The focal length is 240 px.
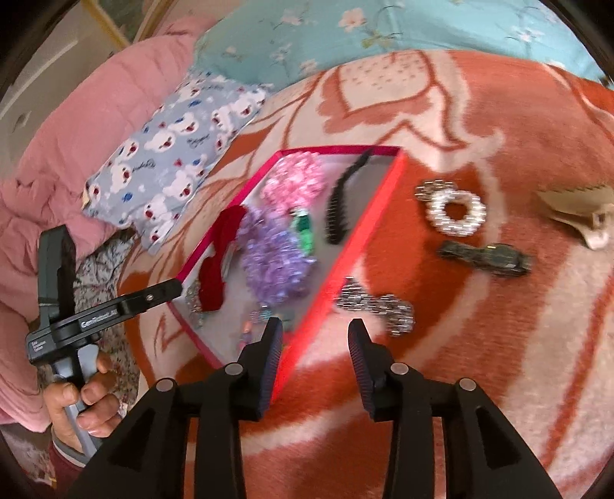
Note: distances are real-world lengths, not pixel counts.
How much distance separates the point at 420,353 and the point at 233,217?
0.737 feet

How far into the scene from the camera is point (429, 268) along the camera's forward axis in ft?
0.61

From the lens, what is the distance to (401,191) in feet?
0.78

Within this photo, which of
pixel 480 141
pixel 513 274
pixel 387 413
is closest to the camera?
pixel 387 413

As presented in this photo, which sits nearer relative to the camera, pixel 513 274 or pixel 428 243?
pixel 513 274

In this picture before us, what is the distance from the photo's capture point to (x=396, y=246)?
0.694ft

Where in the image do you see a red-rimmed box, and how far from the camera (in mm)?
(345, 261), 192 mm

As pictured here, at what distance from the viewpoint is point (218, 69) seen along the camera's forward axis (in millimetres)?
513

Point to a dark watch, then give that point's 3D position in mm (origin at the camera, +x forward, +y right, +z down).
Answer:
(484,255), at (151, 136, -6)

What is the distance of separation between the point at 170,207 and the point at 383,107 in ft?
1.60

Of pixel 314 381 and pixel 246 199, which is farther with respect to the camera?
pixel 246 199

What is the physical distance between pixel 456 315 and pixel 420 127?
0.28 m

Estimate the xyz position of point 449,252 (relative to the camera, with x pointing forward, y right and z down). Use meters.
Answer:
(0.177, 0.117, -0.009)

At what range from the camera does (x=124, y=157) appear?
38.3cm

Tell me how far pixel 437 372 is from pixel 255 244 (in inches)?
7.44

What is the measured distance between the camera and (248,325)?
222 mm

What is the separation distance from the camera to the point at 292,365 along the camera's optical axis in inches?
6.81

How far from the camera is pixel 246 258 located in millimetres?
222

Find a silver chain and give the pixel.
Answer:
[378, 307]

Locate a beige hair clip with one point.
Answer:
[576,207]

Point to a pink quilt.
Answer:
(77, 134)

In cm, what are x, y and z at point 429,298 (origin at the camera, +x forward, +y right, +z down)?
(17.1, 9.4, 2.7)

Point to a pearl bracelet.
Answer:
[455,209]
